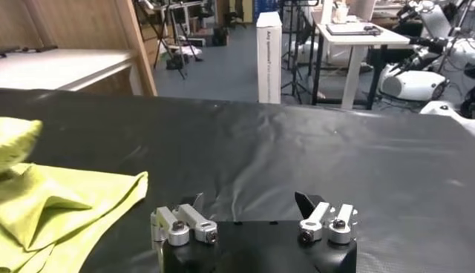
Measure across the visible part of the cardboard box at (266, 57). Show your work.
True span ≈ 10.9 cm
Edges: (257, 57), (280, 57)
Span in the image = 280 - 257 = 23 px
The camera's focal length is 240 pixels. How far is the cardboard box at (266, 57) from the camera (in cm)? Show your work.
Depth = focal length * true span / span in the image = 240 * 10.9 / 23 = 113.7 cm
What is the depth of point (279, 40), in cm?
111.9
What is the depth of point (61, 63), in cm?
112.4
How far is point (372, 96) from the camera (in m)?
2.199
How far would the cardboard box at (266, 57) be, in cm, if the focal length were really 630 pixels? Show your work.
Depth = focal length * true span / span in the image = 630 * 10.9 / 23 = 298.6 cm
